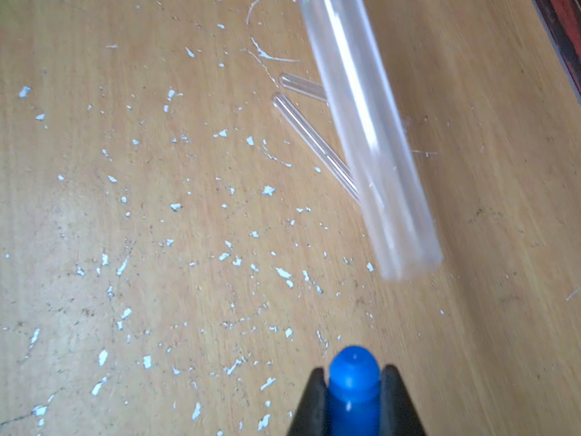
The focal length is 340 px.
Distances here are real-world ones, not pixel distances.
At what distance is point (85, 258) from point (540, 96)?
1.809 feet

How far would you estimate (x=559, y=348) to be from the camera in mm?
325

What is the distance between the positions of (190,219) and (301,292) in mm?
113

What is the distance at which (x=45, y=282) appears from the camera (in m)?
0.287

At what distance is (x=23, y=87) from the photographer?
32.3 centimetres

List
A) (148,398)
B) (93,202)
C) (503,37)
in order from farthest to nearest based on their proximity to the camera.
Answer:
(503,37) > (93,202) > (148,398)

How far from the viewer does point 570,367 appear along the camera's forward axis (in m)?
0.321

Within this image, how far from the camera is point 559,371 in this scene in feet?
1.047

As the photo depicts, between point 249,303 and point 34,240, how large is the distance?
165 millimetres

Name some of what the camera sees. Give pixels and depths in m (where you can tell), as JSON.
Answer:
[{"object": "blue stopper", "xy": [353, 408], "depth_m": 0.086}, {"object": "test tube", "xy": [360, 117]}]

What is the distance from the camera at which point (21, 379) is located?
0.888 ft

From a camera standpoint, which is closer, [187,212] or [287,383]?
[287,383]

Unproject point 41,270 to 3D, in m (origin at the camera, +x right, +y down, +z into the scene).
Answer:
(-0.180, 0.034, 0.289)

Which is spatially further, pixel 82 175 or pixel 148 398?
pixel 82 175

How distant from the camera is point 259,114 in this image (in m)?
0.348

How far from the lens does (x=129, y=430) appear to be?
0.883 feet

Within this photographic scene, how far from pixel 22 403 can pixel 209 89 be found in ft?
0.865

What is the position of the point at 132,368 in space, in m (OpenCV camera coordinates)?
(-0.112, 0.101, 0.279)
